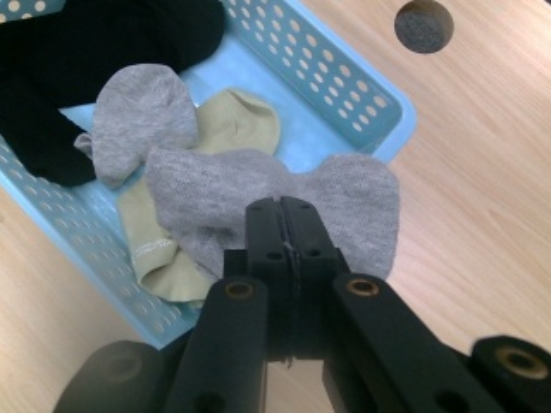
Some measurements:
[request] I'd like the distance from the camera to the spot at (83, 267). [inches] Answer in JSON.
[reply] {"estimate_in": 8.3}
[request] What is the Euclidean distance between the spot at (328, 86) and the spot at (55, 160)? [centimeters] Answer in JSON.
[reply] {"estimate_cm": 21.1}
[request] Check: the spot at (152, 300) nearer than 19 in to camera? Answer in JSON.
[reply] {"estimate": true}
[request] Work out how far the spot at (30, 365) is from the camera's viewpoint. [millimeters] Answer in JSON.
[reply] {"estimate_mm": 282}
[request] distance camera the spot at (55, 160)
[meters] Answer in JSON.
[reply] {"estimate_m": 0.270}
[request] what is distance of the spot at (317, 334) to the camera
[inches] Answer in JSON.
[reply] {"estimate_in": 3.3}
